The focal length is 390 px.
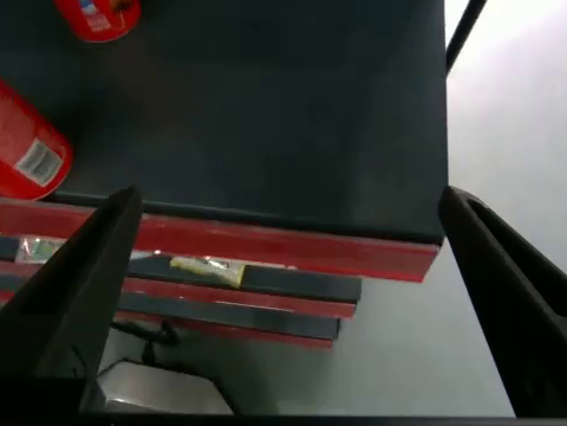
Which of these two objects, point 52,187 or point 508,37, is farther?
point 508,37

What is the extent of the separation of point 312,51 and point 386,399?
1.075 m

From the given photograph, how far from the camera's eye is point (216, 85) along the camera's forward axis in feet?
1.024

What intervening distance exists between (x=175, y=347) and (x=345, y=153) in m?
1.054

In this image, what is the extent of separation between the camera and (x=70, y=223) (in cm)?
28.7

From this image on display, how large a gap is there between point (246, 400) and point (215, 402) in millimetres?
226

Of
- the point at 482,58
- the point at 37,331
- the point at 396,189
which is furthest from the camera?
the point at 482,58

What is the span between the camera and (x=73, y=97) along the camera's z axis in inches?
12.38

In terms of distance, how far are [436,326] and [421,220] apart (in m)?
1.019

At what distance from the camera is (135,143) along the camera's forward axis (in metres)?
0.296

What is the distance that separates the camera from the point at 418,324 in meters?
1.168

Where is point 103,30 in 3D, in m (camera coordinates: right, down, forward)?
(-0.154, -0.156, 0.321)

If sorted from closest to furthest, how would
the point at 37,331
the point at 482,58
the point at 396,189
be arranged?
the point at 37,331 → the point at 396,189 → the point at 482,58

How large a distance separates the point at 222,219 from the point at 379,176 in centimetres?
11.5

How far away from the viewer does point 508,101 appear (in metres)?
1.340

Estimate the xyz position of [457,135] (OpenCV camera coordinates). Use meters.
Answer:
(0.571, -0.255, 1.316)

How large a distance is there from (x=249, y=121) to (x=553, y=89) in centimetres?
143.3

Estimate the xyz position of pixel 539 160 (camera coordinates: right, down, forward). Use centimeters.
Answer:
(81.3, -16.8, 128.9)

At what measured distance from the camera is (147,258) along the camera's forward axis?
68.4cm

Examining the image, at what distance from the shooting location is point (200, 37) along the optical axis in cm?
33.1

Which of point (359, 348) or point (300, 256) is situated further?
point (359, 348)

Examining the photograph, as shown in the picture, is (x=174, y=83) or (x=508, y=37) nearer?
(x=174, y=83)

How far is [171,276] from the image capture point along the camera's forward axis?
675mm
